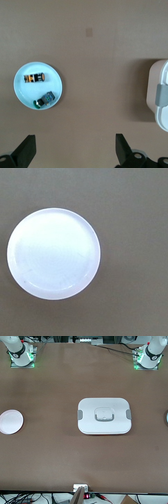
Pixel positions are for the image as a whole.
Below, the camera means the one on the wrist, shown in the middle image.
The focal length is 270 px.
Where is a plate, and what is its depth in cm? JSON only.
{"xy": [53, 253], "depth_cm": 54.9}
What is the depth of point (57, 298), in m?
0.562
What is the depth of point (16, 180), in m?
0.528
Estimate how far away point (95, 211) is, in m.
0.539
